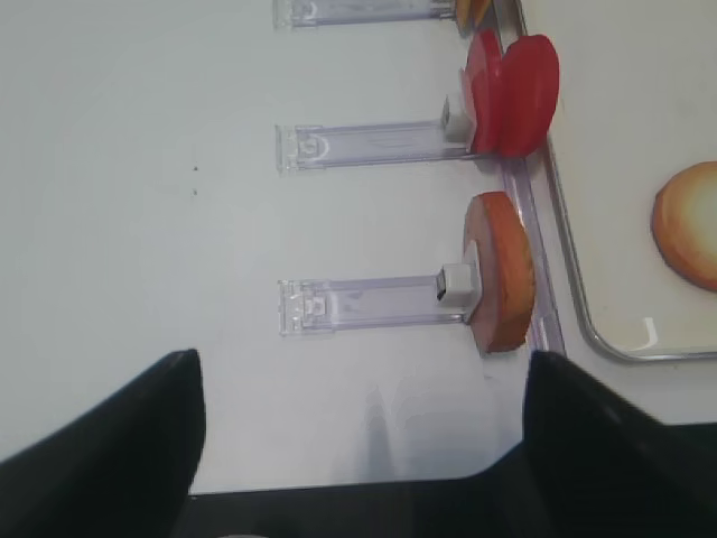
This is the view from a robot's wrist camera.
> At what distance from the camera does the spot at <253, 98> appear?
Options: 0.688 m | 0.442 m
0.442 m
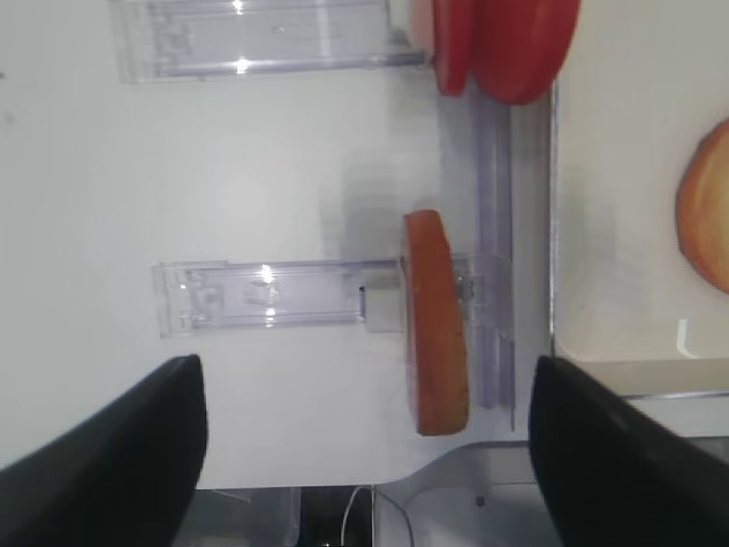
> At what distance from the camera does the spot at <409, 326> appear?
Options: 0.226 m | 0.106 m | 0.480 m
0.226 m
